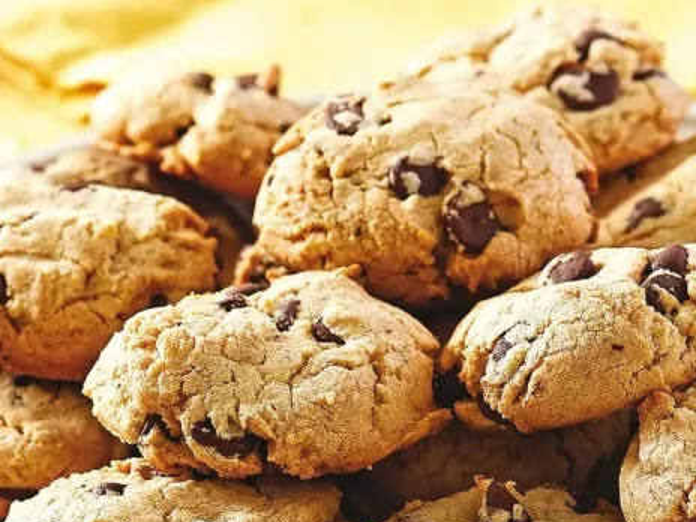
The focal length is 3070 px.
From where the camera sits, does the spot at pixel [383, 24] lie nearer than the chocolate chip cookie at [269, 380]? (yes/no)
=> no
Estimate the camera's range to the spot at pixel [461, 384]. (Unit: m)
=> 0.566 meters
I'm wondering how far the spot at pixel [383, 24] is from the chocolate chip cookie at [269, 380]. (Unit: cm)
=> 24.7 centimeters
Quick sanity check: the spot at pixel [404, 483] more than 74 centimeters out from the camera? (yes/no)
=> no
